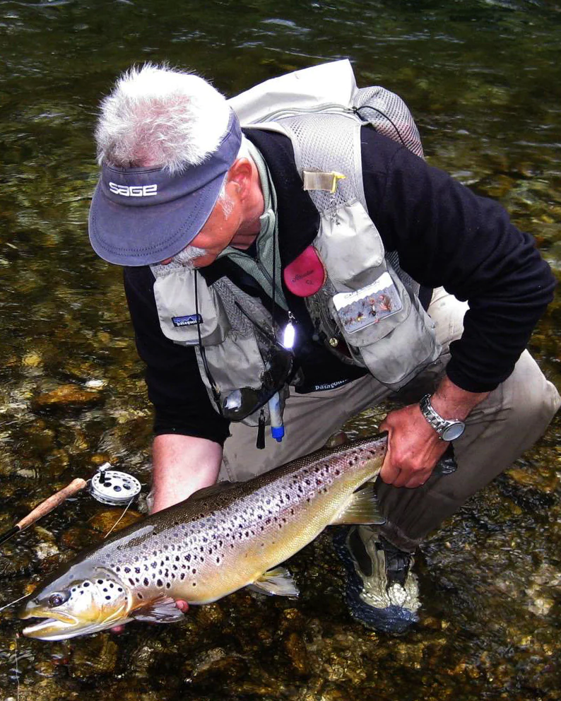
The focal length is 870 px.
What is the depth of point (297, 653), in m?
2.977
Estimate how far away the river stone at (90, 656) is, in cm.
291.1
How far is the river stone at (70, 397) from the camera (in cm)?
414.1
